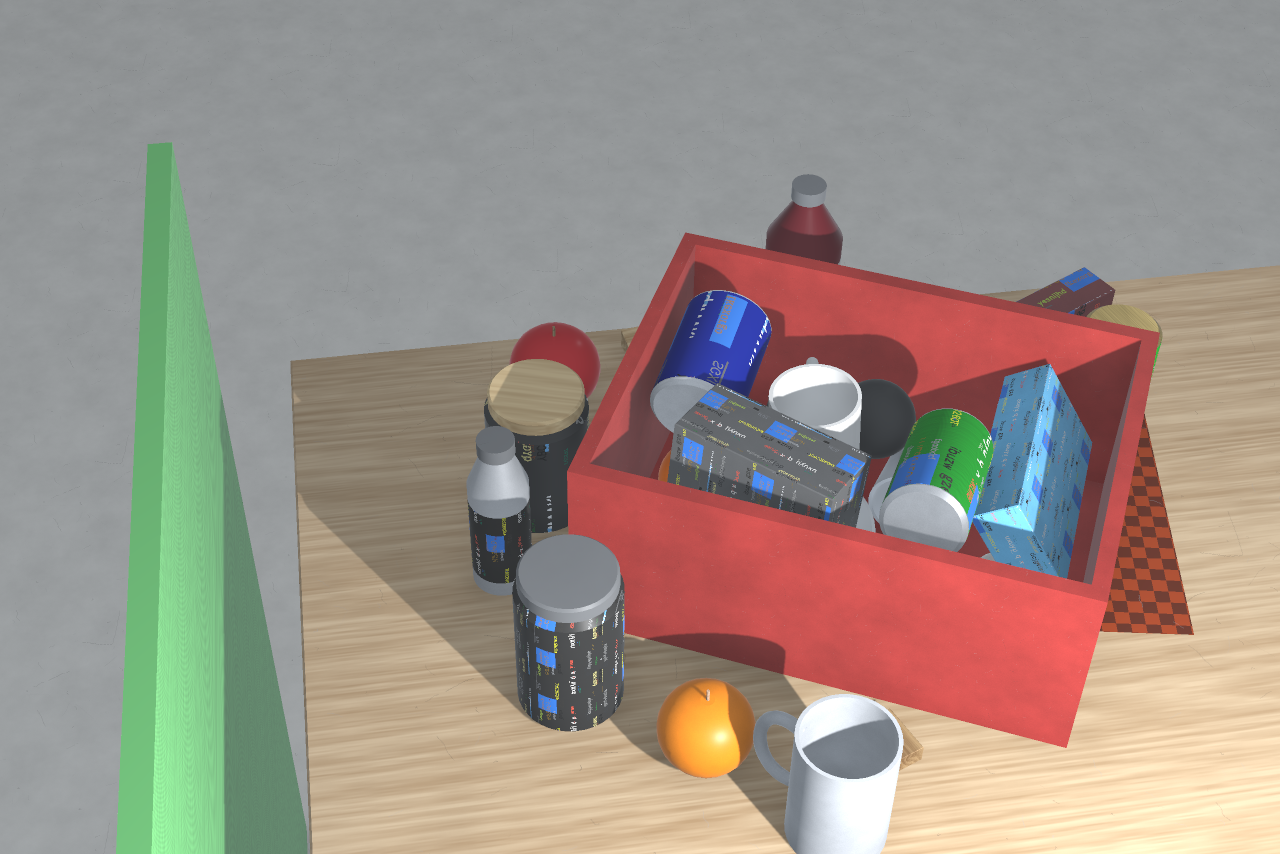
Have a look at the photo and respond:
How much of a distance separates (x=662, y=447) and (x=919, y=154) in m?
1.74

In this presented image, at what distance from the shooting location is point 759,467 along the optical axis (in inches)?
55.41

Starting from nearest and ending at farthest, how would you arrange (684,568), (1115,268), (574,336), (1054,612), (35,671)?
(1054,612) → (684,568) → (574,336) → (35,671) → (1115,268)

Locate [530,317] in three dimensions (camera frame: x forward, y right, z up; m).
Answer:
(2.944, -0.170, 0.170)

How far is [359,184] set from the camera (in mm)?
3182

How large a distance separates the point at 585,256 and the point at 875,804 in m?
1.84

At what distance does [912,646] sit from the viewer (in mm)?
1416

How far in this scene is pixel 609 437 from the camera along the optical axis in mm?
1456

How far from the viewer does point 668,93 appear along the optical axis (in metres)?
3.38

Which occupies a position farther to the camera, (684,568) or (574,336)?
(574,336)

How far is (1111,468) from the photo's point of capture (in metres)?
1.51

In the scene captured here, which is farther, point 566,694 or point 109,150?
point 109,150

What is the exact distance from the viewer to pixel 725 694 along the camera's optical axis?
54.69 inches

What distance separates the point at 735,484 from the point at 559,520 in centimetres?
20.5

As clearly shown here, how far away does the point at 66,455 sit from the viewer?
2.72 meters

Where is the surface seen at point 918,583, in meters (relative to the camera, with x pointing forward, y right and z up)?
(1.368, 0.201, -0.113)

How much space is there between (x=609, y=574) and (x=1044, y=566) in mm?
340
